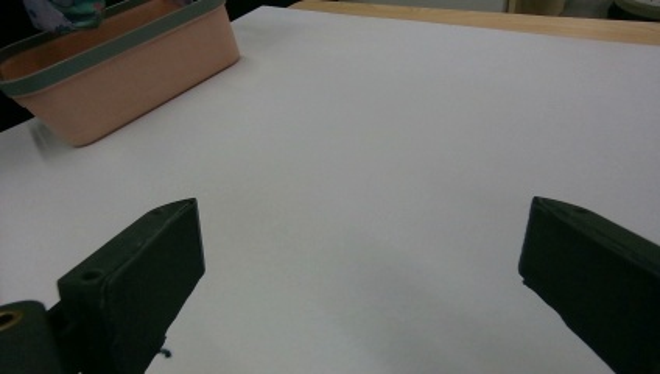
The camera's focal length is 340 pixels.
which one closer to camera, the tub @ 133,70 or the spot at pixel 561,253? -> It looks like the spot at pixel 561,253 is nearer.
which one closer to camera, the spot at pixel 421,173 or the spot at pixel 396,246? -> It looks like the spot at pixel 396,246 is nearer.
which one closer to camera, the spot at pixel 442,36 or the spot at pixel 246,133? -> It looks like the spot at pixel 246,133 is nearer.
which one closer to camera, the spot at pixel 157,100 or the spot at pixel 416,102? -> It looks like the spot at pixel 416,102 is nearer.
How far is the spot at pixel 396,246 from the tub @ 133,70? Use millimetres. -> I get 359mm.
